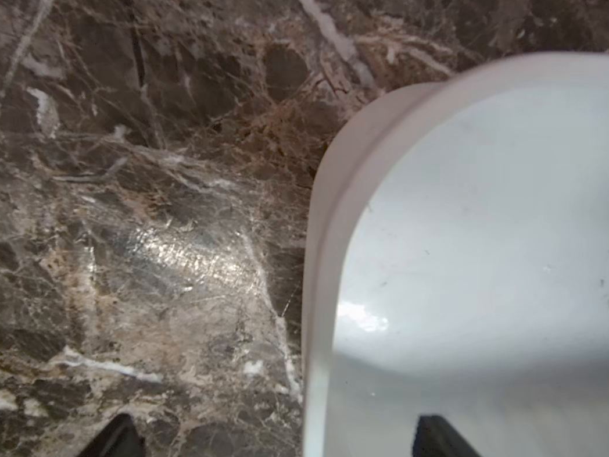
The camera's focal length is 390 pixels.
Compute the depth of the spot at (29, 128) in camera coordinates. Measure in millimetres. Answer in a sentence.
The camera sees the spot at (29, 128) at a depth of 124 millimetres.

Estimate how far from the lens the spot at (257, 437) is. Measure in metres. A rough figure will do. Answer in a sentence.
The distance between the lens and the spot at (257, 437) is 0.19 metres.

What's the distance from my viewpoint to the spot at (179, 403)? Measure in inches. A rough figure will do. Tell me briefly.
The depth of the spot at (179, 403) is 7 inches.

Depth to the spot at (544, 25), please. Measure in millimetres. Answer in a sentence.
The spot at (544, 25) has a depth from the camera of 146 millimetres.

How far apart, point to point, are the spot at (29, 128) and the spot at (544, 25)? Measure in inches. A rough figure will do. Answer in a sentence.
The vector from the spot at (29, 128) to the spot at (544, 25) has a length of 7 inches.

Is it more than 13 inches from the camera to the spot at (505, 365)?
No

